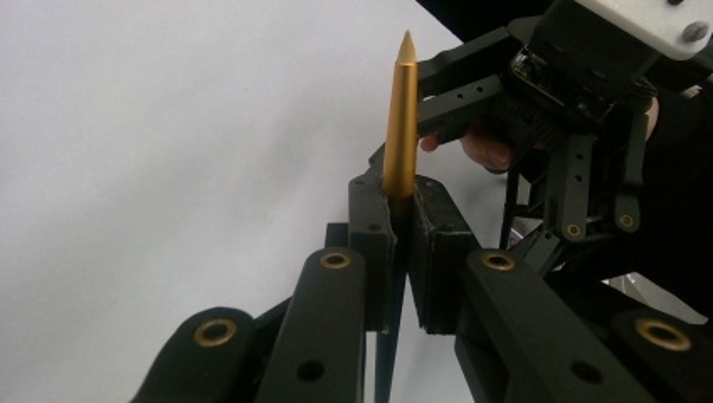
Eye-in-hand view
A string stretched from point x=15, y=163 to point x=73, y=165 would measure 1.9 centimetres.
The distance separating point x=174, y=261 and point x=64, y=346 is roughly 5.0 centimetres.
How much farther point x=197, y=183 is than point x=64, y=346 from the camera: 5.8 centimetres.
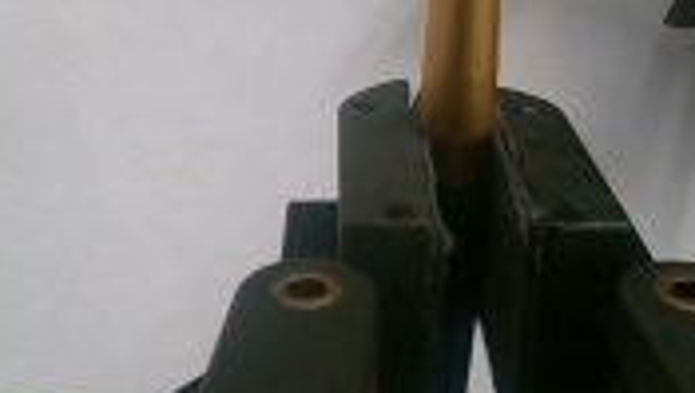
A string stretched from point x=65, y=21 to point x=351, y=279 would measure 16.9 centimetres.
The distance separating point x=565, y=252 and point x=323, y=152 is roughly 17.0 centimetres.
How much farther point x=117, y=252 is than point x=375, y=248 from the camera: 12.1 centimetres.
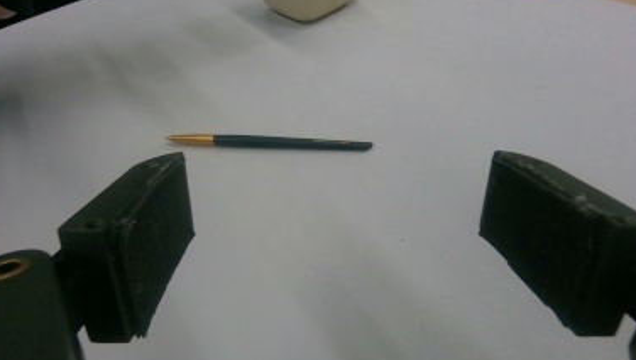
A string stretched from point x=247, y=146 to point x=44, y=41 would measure 34.1 centimetres.
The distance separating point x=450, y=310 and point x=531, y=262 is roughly 8.9 centimetres.
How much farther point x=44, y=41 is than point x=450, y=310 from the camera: 25.1 centimetres.
